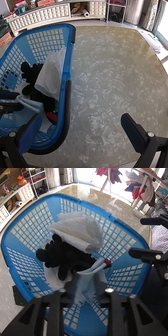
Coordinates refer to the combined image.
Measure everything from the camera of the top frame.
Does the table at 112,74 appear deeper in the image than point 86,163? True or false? true
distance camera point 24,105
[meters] 0.142
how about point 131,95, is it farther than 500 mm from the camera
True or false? false
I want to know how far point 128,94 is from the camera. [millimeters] 238
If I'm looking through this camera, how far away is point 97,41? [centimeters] 35.4
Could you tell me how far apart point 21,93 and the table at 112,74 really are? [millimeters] 257
